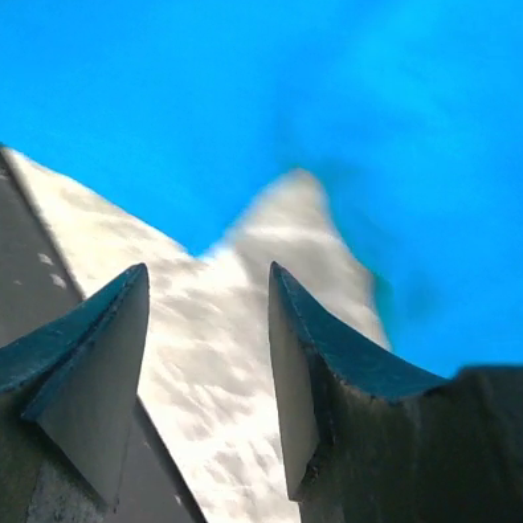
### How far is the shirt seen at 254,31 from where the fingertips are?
around 0.085 metres

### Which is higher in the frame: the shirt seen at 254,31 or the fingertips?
the shirt seen at 254,31

